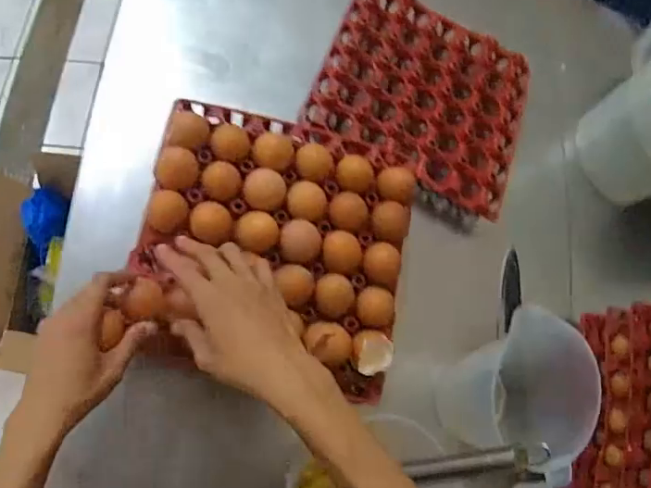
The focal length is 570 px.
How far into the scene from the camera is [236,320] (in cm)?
41.8

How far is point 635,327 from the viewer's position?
2.077 feet

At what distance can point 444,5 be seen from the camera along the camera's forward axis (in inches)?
75.79

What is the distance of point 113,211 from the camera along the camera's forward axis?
655 mm

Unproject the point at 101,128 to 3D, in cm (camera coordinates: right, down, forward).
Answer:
(-27.9, -15.2, 67.9)

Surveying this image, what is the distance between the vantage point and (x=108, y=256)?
0.639 meters

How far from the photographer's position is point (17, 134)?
1.409m

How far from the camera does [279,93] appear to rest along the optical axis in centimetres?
76.2

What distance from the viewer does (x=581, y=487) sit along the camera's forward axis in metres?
0.676

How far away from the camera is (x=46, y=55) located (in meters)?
1.502
